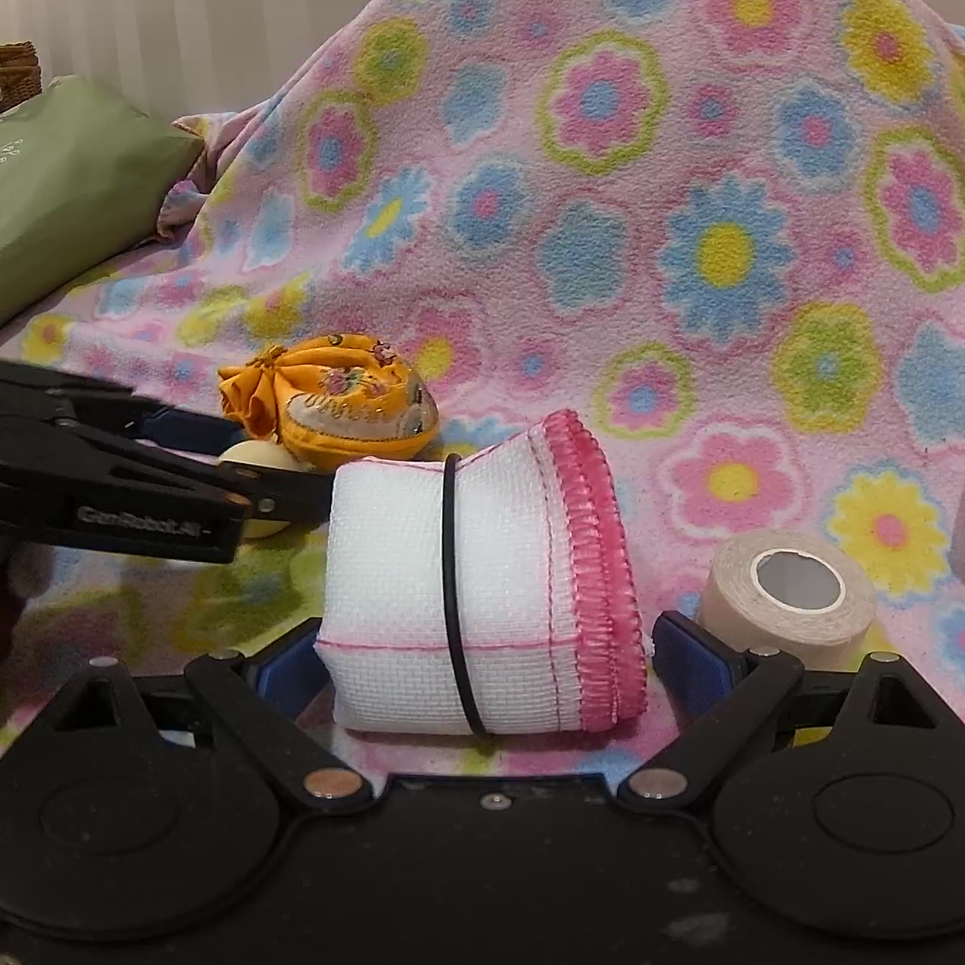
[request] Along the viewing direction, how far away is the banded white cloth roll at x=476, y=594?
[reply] 11.2 cm
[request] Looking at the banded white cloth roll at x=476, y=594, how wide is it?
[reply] 6.5 cm
